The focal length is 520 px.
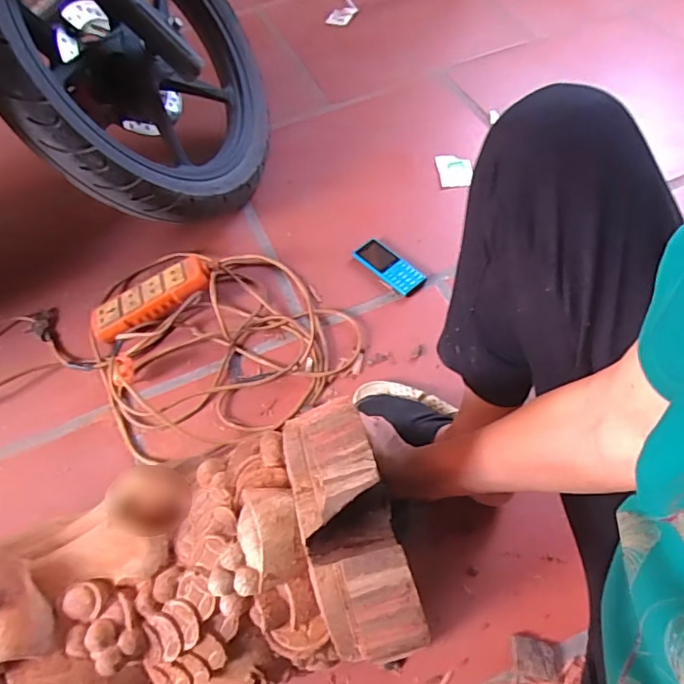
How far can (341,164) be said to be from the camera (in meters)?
1.04

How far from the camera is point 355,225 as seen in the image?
939mm

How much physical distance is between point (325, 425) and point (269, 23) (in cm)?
118.2

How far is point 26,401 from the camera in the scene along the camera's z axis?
801 millimetres

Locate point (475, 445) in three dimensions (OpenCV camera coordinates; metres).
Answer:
(0.116, 0.090, 0.455)

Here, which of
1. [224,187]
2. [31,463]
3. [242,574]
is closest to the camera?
[242,574]

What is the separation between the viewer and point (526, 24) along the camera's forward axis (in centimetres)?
128.3

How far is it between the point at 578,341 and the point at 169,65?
74.1cm

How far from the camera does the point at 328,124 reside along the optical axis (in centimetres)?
109.2

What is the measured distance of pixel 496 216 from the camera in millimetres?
380

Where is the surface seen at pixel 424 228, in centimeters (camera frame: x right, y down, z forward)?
(14.5, -19.9, 92.1)

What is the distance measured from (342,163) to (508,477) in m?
0.78

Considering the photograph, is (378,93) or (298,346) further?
(378,93)

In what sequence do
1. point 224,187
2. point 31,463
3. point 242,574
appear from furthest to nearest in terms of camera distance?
point 224,187
point 31,463
point 242,574

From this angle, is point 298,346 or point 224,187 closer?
point 298,346

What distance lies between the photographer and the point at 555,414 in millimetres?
387

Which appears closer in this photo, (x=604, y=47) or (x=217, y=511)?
(x=217, y=511)

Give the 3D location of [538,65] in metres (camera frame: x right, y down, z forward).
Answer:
(0.465, -0.655, 1.241)

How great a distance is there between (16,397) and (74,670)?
52.7 cm

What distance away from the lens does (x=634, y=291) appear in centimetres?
37.0

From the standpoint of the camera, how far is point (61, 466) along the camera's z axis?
73.4 centimetres

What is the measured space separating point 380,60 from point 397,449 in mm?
997

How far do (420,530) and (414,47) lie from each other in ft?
3.52
